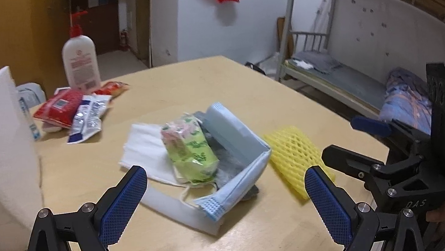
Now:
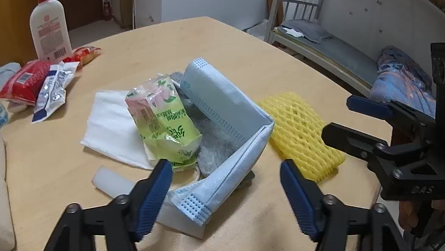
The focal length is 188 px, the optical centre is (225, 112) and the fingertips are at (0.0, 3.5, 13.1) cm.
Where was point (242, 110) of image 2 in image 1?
[249, 141]
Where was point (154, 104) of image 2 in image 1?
[183, 136]
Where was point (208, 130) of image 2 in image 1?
[224, 157]
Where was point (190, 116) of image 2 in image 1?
[210, 146]
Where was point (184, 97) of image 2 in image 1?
[206, 131]
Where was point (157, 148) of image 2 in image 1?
[184, 169]
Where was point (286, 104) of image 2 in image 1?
[286, 136]
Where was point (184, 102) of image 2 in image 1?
[206, 135]
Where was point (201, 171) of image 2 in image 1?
[218, 187]
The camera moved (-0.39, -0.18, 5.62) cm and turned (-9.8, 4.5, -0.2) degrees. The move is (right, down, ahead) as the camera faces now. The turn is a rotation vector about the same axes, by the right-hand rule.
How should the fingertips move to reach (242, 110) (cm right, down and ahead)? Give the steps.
Same point in image 1: (249, 141)
Lens distortion: small
Without the rotation = (249, 141) rotated by (9.8, -4.5, 0.2) degrees = (234, 109)
Shift in x = 234 − 242 = -8 px, too small to triangulate
Depth ≈ 14.4 cm
Right of the camera = (x − centre x) × depth / focal length = (242 − 225) × 14.4 / 188 = 1.3 cm
Down from the camera = (y − centre y) × depth / focal length = (110 − 112) × 14.4 / 188 = -0.2 cm
From the fingertips = (right, down, depth) − fingertips = (1.3, -0.2, 14.4) − (0.0, 3.5, 13.1) = (1.3, -3.7, 1.3) cm
Between the fingers? no
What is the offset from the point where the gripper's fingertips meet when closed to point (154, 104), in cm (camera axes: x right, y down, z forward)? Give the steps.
Same point in image 1: (183, 136)
Lens distortion: too large to triangulate
Depth ≈ 15.2 cm
Right of the camera ≈ -6.0 cm
Down from the camera ≈ -0.7 cm
From the fingertips = (right, down, depth) − fingertips = (-6.0, -0.7, 15.2) − (0.0, 3.5, 13.1) = (-6.0, -4.2, 2.1) cm
Between the fingers? no
